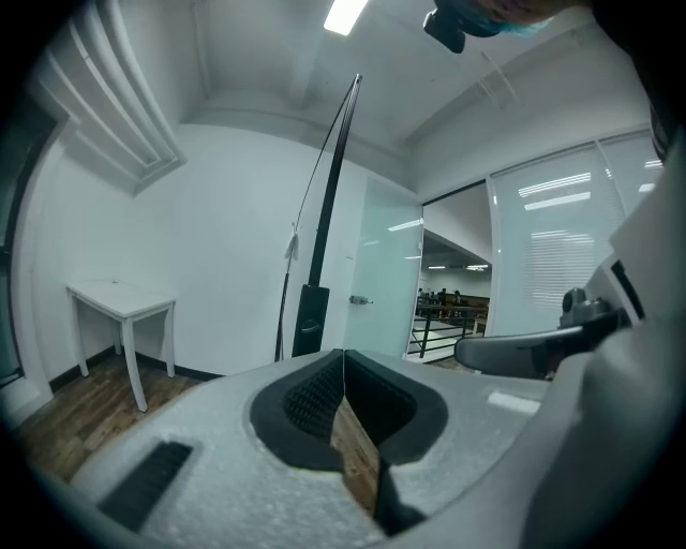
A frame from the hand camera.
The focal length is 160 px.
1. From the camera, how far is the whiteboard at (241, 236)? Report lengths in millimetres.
Somewhere near 1273 millimetres.
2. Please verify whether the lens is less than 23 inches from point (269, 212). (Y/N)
N.
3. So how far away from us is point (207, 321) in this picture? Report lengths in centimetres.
Roughly 114.8 centimetres.
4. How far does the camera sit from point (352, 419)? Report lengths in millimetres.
I'd estimate 1107 millimetres.
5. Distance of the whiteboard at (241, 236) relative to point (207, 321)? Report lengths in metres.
roughly 0.819 metres
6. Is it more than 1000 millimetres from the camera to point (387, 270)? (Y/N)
Y.
